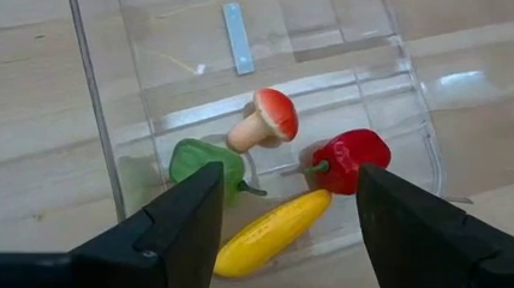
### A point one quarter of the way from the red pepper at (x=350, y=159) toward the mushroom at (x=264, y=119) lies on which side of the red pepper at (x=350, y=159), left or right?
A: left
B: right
A

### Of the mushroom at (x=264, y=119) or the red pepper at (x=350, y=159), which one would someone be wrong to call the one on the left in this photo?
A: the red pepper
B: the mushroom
A

